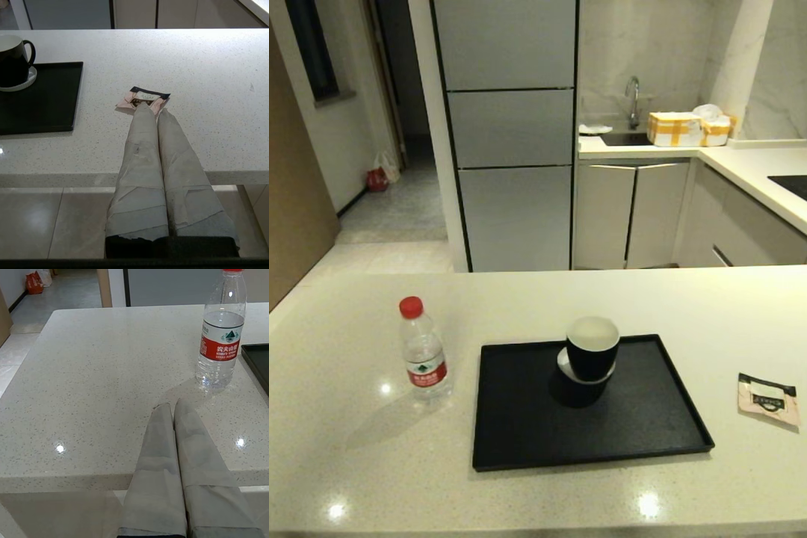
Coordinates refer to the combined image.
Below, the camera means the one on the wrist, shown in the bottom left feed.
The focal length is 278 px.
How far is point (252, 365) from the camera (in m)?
0.52
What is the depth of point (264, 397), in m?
0.47
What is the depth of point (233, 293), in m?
0.39
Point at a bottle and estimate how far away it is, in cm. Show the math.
Pixel: (220, 334)
Opposite edges: (201, 326), (241, 334)
Size in the image = sqrt((241 - 201)**2 + (334 - 326)**2) = 41 px
Real size ~ 6.2 cm
Depth = focal length * real size / size in the image = 278 * 6.2 / 41 = 42.0 cm
